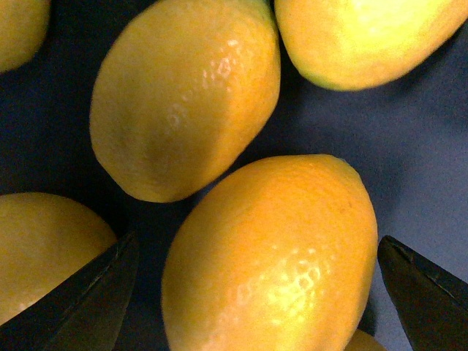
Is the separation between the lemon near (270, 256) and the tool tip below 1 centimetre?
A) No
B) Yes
A)
